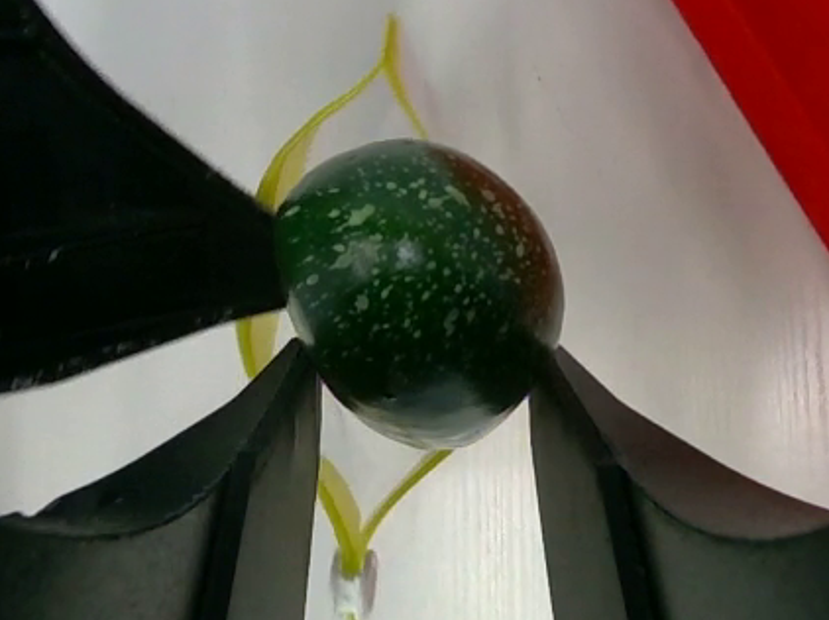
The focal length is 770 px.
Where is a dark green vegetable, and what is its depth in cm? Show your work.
Pixel: (421, 279)
Endpoints: (309, 350), (538, 224)
Span in the image = √((538 - 309)² + (350 - 224)²) = 261 px
Actual span ≈ 4.3 cm
Distance from the camera = focal length × actual span / span in the image = 770 × 4.3 / 261 = 12.7 cm
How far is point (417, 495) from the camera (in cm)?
32.5
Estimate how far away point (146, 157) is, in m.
0.15
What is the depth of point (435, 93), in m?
0.33
